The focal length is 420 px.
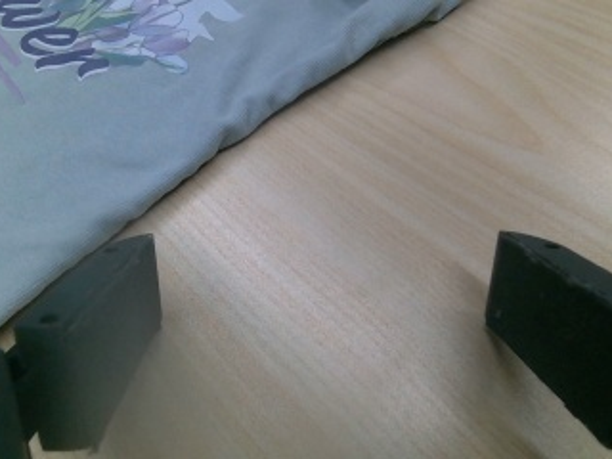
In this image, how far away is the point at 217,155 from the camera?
0.126 m

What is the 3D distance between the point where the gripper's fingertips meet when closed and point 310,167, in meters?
0.028

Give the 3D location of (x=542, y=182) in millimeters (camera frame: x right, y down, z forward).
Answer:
(69, -14, 125)

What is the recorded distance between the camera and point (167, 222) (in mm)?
115

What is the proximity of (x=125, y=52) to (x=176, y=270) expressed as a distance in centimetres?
8.9

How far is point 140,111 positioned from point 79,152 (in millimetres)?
23

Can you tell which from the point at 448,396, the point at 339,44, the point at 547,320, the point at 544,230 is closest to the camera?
the point at 547,320

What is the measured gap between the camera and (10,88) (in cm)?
13.6

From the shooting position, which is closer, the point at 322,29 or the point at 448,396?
the point at 448,396

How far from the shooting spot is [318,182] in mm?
123

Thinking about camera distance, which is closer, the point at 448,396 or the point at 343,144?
the point at 448,396

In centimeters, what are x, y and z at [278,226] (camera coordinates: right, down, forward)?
(-0.8, -0.1, 11.5)

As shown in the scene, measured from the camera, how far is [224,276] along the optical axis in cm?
10.8

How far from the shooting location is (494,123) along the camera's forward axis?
0.444 ft

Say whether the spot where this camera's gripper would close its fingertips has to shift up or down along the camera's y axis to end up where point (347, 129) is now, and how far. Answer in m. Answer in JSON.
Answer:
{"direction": "up", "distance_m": 0.038}

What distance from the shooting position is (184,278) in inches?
4.21

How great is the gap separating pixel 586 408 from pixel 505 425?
29 millimetres

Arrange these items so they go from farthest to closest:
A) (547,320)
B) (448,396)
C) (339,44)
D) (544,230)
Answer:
1. (339,44)
2. (544,230)
3. (448,396)
4. (547,320)

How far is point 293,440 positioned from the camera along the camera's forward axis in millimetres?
90

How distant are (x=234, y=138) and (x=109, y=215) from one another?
4.3 cm

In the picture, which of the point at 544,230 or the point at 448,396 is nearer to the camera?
the point at 448,396

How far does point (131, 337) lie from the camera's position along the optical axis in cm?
7.6

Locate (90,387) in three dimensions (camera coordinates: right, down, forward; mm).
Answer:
(-33, 24, 62)

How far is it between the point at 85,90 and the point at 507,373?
151mm

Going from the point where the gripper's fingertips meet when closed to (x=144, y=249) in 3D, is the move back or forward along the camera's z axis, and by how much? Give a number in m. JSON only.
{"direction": "back", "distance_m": 0.032}

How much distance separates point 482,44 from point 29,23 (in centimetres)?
17.1

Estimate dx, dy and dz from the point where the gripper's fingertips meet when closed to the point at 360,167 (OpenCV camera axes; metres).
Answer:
(0.013, -0.025, 0.013)
